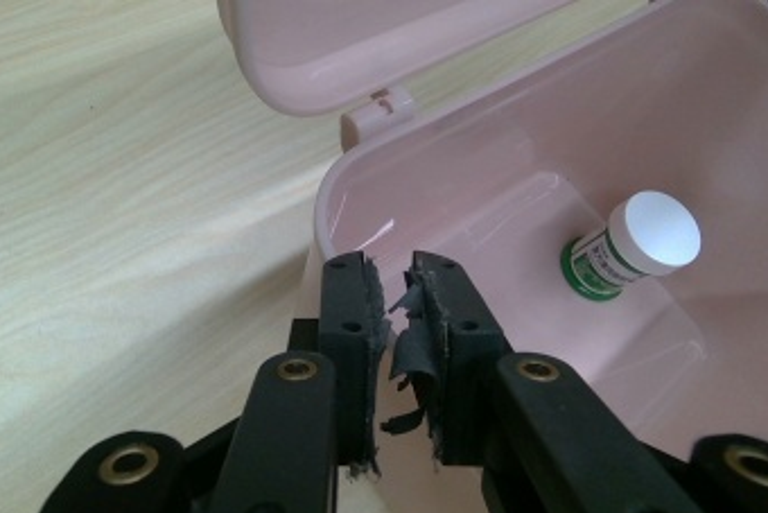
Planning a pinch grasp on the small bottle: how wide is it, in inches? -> 1.3 inches
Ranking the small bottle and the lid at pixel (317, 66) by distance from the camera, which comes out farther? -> the small bottle
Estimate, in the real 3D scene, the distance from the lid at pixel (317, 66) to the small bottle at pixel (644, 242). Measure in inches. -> 7.2 inches
